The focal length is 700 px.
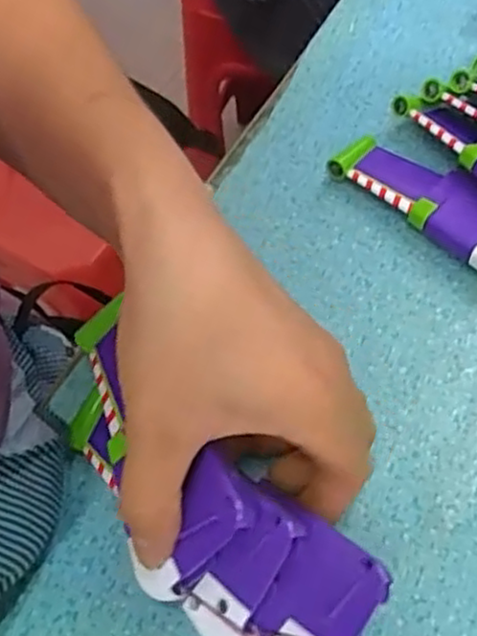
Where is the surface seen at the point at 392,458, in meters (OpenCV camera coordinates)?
(0.067, 0.060, 0.303)

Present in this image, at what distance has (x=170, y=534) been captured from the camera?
24.8cm

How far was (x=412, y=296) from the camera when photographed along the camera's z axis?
0.342 m

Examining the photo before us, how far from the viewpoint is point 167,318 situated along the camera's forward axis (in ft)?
0.744

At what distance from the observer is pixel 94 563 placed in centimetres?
29.7

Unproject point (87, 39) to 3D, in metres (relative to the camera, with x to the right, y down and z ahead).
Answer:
(-0.065, -0.122, 0.304)

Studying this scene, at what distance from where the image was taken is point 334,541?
261mm

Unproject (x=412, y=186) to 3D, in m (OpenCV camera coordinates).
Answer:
(0.092, -0.069, 0.358)

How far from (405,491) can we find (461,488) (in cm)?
2.3

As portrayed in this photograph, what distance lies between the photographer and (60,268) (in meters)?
0.779

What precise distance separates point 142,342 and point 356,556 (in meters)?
0.111

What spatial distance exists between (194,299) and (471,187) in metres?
0.195

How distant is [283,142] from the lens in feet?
1.330

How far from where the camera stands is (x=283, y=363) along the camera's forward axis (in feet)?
0.756

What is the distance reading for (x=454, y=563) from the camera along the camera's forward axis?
0.912 feet

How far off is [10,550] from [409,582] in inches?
6.21

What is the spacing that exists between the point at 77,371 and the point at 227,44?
67.8 cm

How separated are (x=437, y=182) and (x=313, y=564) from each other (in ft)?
0.678
